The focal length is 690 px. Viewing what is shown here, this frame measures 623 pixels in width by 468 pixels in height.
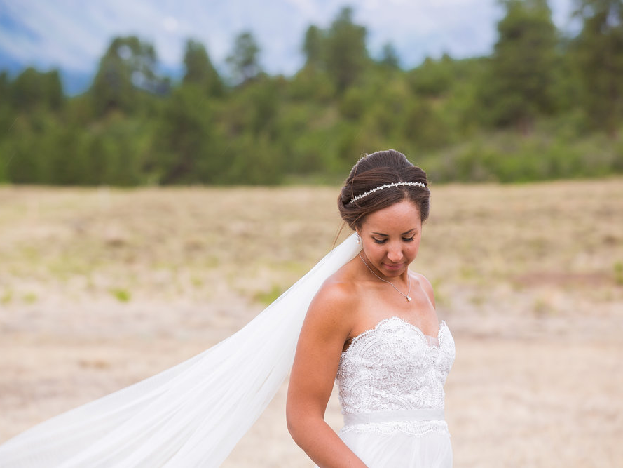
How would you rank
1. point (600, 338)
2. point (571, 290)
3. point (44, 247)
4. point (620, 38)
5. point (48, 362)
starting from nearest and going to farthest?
point (48, 362), point (600, 338), point (571, 290), point (44, 247), point (620, 38)

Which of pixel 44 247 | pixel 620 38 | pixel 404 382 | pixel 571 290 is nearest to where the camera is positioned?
pixel 404 382

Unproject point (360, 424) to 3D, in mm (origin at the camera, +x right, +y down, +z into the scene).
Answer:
(173, 673, 2442)

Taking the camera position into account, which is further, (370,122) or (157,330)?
(370,122)

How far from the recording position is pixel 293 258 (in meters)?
17.9

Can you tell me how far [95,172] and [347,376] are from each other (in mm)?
49776

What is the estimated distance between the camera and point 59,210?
24.3 m

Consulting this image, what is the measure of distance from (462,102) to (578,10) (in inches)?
819

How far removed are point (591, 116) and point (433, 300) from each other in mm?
39929

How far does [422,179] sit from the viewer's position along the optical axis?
2413 mm

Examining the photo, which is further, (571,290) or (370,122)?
(370,122)

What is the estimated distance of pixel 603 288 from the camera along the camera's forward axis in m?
14.5

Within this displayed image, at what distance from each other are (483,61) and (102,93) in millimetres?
44005

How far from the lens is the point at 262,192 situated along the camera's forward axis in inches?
1190

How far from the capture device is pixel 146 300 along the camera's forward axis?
45.7 feet

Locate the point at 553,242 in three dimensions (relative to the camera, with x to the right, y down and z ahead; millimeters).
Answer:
(6411, 223, 18432)

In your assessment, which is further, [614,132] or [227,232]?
[614,132]

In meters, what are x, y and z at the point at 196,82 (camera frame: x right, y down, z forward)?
(-12.93, -17.03, 77.56)

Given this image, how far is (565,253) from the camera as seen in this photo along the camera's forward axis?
57.4 feet

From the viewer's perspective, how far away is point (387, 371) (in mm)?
2381

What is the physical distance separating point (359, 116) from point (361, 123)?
18.0ft

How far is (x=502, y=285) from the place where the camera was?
1485cm

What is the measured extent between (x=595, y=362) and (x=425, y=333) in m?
7.78
